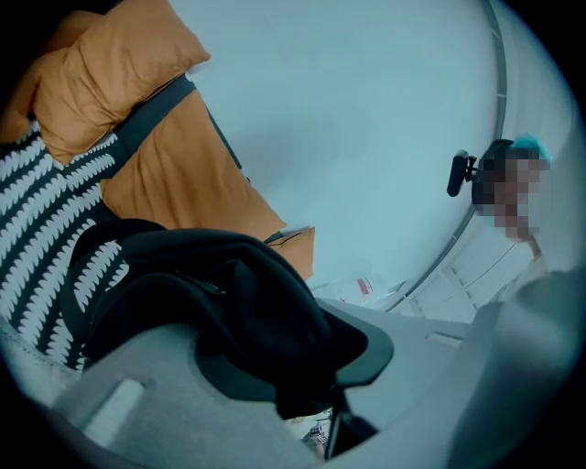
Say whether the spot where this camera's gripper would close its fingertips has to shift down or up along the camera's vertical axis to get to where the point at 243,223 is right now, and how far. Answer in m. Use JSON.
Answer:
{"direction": "up", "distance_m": 0.080}

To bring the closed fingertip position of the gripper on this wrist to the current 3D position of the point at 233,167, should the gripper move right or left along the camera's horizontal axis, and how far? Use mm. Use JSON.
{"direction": "left", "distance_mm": 181}

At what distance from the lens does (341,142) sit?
1.619ft

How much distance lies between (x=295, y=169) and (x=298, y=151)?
0.077 meters

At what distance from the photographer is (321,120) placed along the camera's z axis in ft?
1.403

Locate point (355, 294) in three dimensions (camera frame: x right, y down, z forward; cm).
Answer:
(61.1, 60.6, 120.3)

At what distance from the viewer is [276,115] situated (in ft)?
1.314

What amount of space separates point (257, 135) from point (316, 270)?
1017 mm

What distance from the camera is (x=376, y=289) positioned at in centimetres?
117.1

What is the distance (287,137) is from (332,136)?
0.179 metres

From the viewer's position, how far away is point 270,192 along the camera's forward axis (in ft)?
1.991

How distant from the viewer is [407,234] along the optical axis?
3.428ft

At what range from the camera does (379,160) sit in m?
0.560

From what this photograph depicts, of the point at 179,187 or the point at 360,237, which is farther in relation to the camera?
the point at 360,237

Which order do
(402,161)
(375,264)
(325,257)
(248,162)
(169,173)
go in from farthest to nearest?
(375,264) > (325,257) > (402,161) > (248,162) > (169,173)

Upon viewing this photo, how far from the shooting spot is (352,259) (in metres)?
1.123

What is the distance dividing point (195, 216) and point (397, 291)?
4.740m

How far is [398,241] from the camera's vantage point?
42.50 inches

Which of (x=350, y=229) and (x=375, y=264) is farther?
(x=375, y=264)

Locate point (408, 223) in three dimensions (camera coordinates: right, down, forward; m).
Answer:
(0.942, -0.073, 0.926)

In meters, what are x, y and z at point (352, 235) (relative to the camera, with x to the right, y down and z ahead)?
(0.408, 0.026, 0.903)

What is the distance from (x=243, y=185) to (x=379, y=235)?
101.7cm

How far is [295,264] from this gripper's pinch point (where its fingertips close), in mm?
649

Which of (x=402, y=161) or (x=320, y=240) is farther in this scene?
(x=320, y=240)

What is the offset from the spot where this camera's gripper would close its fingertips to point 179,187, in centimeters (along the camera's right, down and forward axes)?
(-29.5, -16.8, 17.7)

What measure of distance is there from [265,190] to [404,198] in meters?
0.860

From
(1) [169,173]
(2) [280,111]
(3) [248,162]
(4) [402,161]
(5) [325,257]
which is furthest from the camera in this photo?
(5) [325,257]
